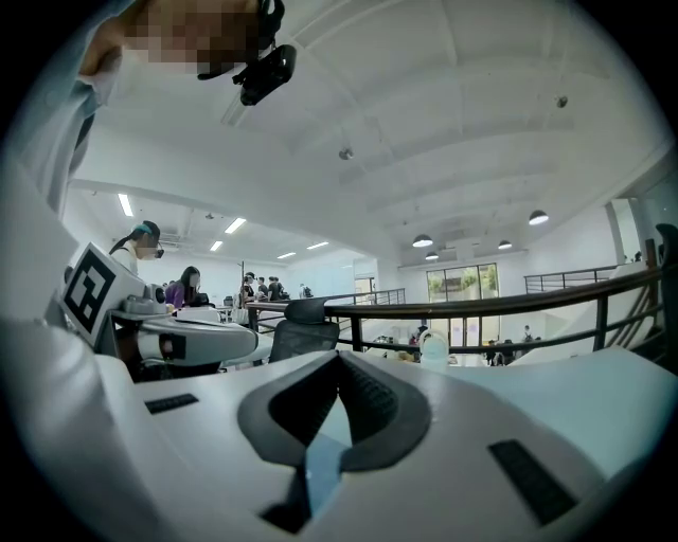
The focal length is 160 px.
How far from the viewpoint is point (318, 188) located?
2.90 metres

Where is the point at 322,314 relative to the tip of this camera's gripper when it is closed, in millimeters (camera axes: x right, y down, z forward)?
(-101, 198, 776)

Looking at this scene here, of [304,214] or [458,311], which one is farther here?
[304,214]

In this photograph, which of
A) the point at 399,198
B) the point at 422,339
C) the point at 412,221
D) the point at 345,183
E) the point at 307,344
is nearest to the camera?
the point at 422,339

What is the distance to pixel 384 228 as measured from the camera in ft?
17.57

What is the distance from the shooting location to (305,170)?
8.612ft

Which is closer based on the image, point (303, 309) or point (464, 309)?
point (464, 309)

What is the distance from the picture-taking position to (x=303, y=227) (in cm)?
258.8

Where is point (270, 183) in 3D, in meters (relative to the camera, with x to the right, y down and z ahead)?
(-1.048, -1.290, 2.075)

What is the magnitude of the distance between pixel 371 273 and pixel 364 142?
3.72m

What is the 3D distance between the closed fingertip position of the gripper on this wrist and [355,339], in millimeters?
901

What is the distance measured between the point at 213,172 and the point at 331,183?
2336 millimetres

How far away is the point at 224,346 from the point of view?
4.18 inches

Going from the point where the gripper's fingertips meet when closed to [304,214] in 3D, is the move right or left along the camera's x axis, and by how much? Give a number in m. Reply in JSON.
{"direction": "left", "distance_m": 0.628}

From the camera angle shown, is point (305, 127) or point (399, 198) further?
point (399, 198)

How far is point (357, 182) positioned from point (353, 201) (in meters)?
0.54

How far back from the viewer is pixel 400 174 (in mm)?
3155

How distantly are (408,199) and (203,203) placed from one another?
4.35m

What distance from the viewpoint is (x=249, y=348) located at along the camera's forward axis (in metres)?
0.13

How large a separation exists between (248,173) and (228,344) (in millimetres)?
2461

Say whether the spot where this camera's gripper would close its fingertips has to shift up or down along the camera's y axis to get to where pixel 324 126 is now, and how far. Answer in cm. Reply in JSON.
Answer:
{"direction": "up", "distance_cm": 228.7}

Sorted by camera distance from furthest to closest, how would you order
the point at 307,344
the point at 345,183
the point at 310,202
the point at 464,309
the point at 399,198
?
the point at 399,198 → the point at 345,183 → the point at 310,202 → the point at 307,344 → the point at 464,309

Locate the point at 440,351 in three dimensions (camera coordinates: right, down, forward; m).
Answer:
(0.286, 0.236, 0.391)

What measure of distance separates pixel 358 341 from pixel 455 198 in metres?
4.92

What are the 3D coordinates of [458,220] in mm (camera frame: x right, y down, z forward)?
(3962, -1706, 4595)

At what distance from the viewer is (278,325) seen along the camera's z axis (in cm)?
105.8

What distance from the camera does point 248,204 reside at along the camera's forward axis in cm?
181.9
